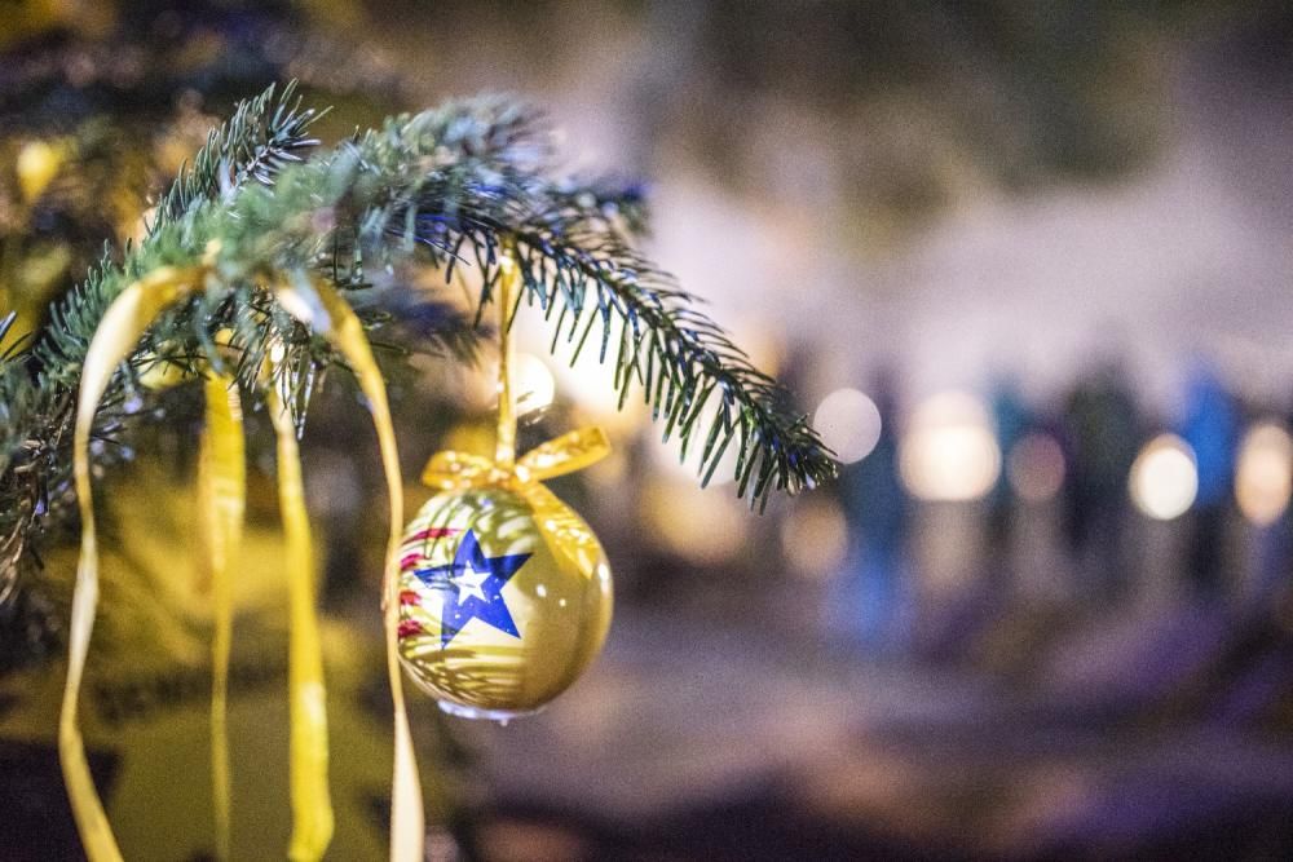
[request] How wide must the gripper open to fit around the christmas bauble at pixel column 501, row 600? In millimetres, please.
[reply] ~73 millimetres
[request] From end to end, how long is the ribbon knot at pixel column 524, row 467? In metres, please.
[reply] ~0.070 metres
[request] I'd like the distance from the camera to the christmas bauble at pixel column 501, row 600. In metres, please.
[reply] ~0.444 metres
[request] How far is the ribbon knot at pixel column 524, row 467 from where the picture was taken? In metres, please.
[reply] ~0.484 metres
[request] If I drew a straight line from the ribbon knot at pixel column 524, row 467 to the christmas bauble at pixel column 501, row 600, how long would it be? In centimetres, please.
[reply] ~6.0 centimetres
